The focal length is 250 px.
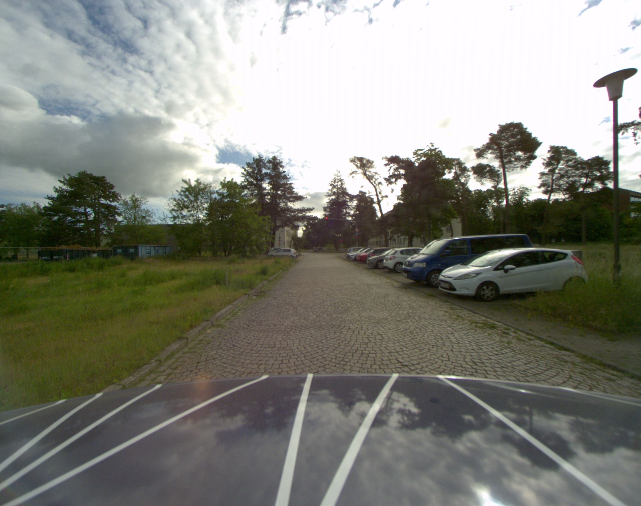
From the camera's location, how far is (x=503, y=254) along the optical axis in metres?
8.31

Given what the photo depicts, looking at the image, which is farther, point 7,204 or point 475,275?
point 7,204

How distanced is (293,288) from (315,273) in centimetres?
567

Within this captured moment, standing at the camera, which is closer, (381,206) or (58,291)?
(58,291)

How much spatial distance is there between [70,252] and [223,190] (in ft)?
53.6

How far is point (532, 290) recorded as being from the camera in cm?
735

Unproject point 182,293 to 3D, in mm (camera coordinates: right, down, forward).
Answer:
(-4392, 1287, 7834)

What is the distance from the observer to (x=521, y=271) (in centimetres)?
792

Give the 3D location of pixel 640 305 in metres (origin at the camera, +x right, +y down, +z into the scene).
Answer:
(6.19, 1.00, 5.17)

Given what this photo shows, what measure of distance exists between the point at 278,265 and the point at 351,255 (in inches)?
450

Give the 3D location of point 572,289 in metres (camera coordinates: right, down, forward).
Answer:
(5.82, 0.84, 6.11)

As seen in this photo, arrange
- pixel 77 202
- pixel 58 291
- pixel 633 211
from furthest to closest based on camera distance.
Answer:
pixel 633 211
pixel 77 202
pixel 58 291

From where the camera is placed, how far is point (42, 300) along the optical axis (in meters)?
7.66

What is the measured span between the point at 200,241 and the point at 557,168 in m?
70.1

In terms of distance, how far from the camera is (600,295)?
242 inches

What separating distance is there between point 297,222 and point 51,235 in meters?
46.8

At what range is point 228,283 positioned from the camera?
9956mm

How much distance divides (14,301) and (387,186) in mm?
34311

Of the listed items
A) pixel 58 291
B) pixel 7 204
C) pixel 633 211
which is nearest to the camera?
pixel 58 291

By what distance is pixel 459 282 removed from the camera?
7615 mm

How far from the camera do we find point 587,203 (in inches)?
1810

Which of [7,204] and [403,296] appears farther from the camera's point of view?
[7,204]

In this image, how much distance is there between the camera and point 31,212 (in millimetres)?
52989
